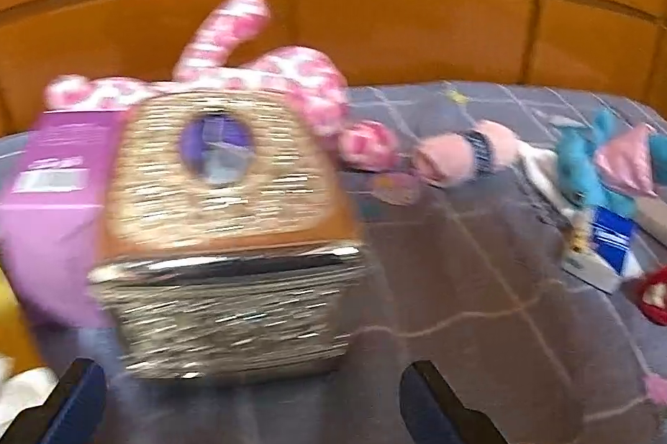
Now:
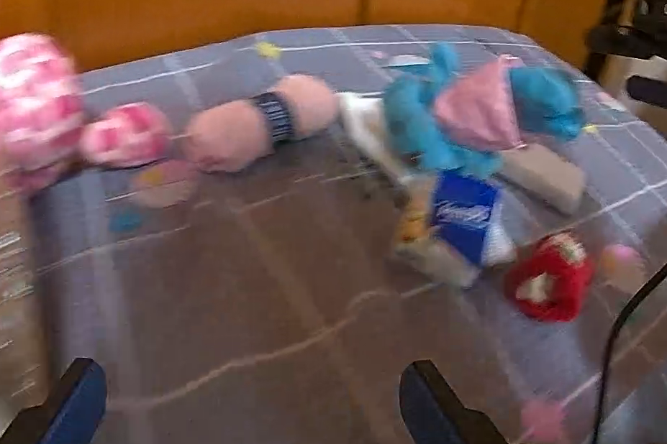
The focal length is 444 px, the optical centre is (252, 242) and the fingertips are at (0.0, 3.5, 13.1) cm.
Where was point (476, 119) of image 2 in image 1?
[624, 170]
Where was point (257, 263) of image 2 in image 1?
[472, 254]
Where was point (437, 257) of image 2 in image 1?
[593, 266]
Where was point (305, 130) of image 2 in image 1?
[496, 165]
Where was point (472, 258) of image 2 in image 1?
[616, 270]
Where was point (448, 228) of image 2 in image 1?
[602, 246]
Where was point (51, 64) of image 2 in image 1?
[334, 76]
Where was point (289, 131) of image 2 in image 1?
[486, 163]
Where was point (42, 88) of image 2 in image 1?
[329, 92]
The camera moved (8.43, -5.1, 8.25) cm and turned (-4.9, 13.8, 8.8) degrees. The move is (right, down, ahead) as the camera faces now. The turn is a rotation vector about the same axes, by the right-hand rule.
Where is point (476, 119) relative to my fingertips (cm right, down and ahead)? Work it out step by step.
In image 1: (624, 170)
Lens distortion: too large to triangulate
Estimated depth ≈ 24.7 cm
Right of the camera ≈ 14.2 cm
Down from the camera ≈ -7.8 cm
From the fingertips = (right, down, depth) − fingertips = (14.2, -7.8, 24.7) − (0.0, 3.5, 13.1) = (14.2, -11.3, 11.6) cm
Between the fingers? no
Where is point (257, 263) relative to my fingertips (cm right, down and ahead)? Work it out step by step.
In image 1: (472, 254)
Lens distortion: too large to triangulate
Estimated depth ≈ 25.5 cm
Right of the camera = (x − centre x) × depth / focal length = (257 − 252) × 25.5 / 444 = 0.3 cm
Down from the camera = (y − centre y) × depth / focal length = (263 − 242) × 25.5 / 444 = 1.2 cm
From the fingertips = (right, down, depth) − fingertips = (0.3, 1.2, 25.5) − (0.0, 3.5, 13.1) = (0.3, -2.3, 12.4) cm
Between the fingers? no
